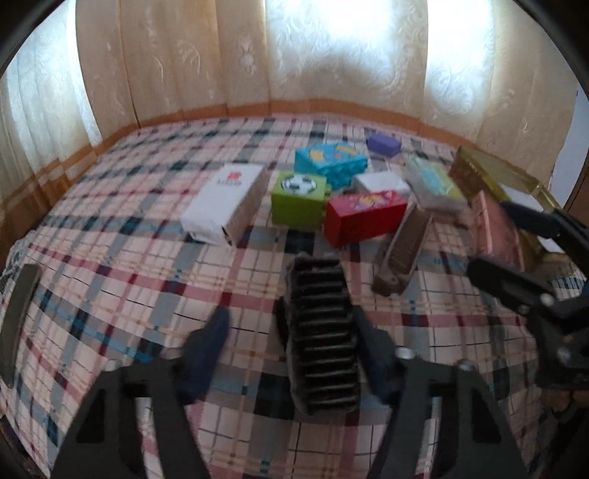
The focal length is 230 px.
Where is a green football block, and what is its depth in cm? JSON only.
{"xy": [298, 202], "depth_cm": 15.7}
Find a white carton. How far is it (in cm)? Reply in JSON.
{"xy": [224, 202], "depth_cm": 15.8}
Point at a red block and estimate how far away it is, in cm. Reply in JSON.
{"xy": [364, 217], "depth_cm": 14.9}
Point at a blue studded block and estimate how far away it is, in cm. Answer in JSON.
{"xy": [331, 164], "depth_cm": 18.2}
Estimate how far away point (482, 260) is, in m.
0.078
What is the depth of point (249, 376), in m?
0.107
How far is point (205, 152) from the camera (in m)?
0.269
